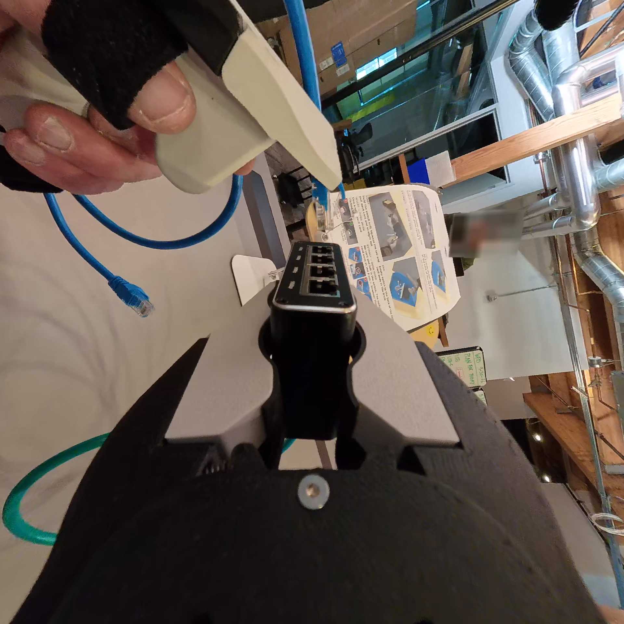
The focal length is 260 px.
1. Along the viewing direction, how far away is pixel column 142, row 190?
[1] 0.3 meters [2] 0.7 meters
1
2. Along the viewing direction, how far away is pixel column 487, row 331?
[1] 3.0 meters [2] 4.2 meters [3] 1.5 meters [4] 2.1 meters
2
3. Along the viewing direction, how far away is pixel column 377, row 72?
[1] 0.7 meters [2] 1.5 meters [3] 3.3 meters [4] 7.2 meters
2
